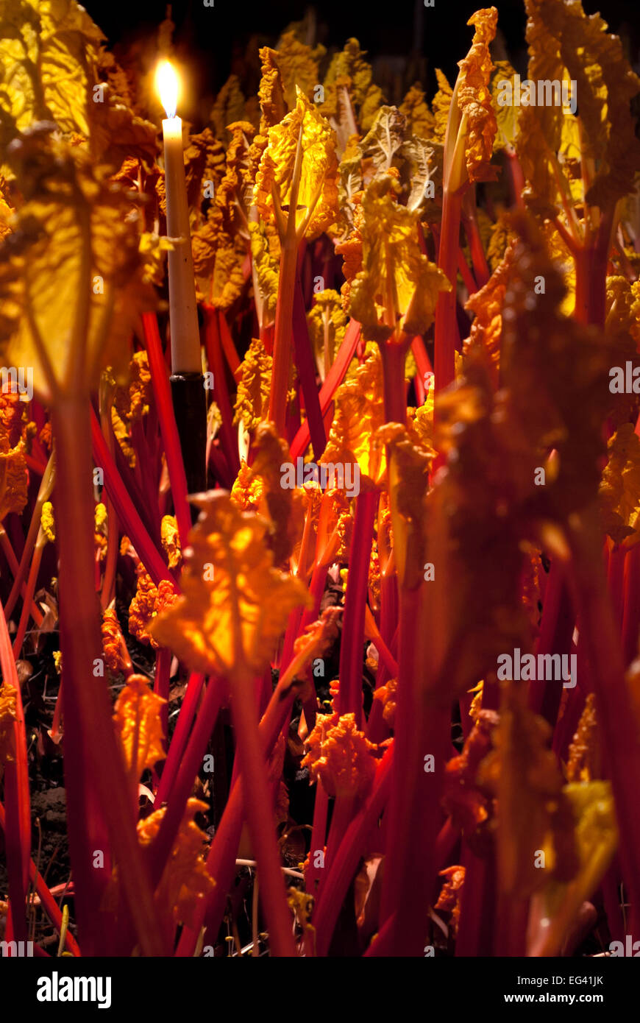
What's nearer the camera in this picture, the red rhubarb stalk seen at (90, 703) or the lit candle seen at (177, 233)? Answer: the red rhubarb stalk
Is pixel (317, 143) out past 2000 millimetres from the camera? True or false? Answer: false
Measure the red rhubarb stalk seen at (90, 703) to the lit candle seen at (177, 233), straight line. Measure in millimeters. Answer: 468 millimetres
distance camera pixel (611, 695)
Measure in millimeters. Answer: 637 millimetres
